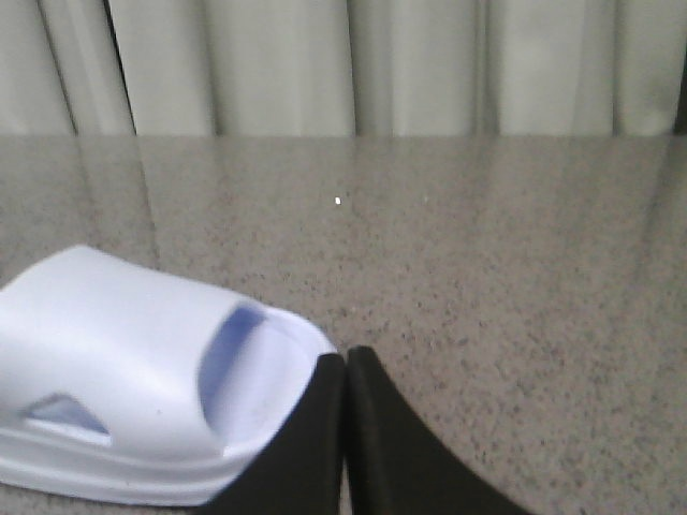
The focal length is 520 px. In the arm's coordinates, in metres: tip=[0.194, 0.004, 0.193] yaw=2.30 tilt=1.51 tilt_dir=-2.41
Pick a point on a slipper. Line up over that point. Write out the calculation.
Slipper: at (148, 381)
Spot straight below the gripper: below the picture
Gap right in the picture ≈ -0.067 m
Gap up in the picture ≈ 0.051 m
Picture right, in the arm's axes = (cos(yaw), sin(yaw)) = (cos(2.30), sin(2.30)) = (-0.666, 0.746)
Picture up, in the arm's axes = (-sin(yaw), cos(yaw)) = (-0.746, -0.666)
Move = gap right * picture right + gap up * picture up = -0.067 * (-0.666, 0.746) + 0.051 * (-0.746, -0.666) = (0.007, -0.084) m
New position = tip + move = (0.194, 0.004) + (0.007, -0.084) = (0.201, -0.080) m
Length of the move = sqrt(0.007^2 + (-0.084)^2) = 0.084 m
Lined up already (within 0.02 m)? 0.084 >= 0.02, so no
